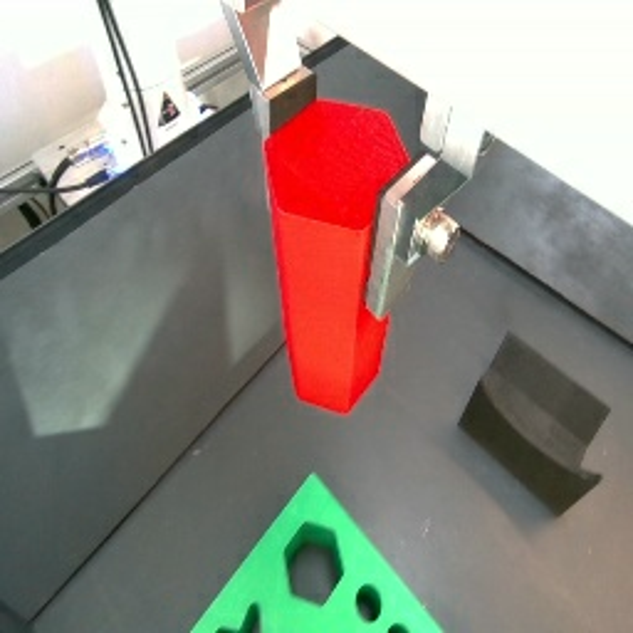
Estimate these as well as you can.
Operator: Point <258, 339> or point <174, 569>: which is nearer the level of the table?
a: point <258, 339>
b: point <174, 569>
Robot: b
